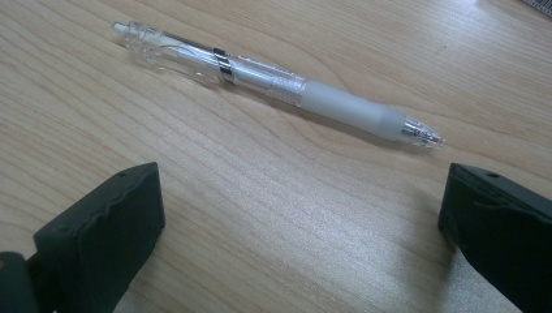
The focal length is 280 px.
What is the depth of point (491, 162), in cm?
10.6
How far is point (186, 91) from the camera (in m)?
0.12
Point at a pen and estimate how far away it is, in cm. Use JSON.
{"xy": [167, 51], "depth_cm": 12.3}
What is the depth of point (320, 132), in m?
0.11
